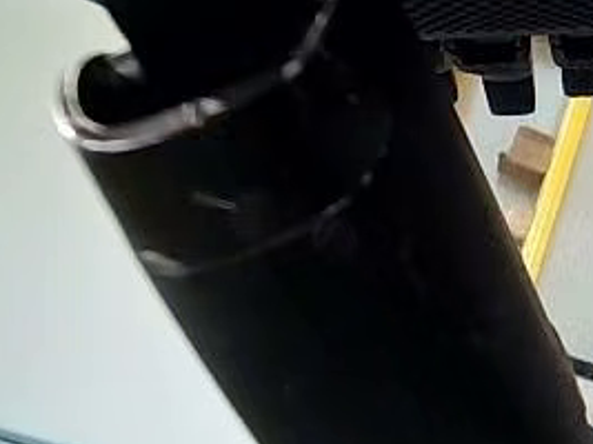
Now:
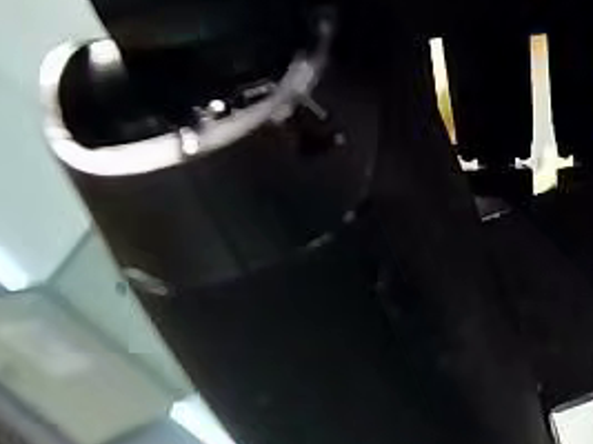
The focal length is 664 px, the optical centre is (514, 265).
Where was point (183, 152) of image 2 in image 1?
moved
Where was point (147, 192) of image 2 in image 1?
on the gripper
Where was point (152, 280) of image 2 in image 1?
on the gripper
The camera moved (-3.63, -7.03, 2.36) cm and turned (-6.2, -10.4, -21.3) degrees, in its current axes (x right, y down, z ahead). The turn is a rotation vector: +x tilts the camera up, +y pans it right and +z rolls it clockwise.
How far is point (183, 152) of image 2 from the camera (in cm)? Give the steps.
Match in image 1: it moved, so can't triangulate
Depth ≈ 6.0 cm
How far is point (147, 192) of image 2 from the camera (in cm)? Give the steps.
Match in image 1: it moves with the camera, so can't triangulate
Depth ≈ 6.1 cm
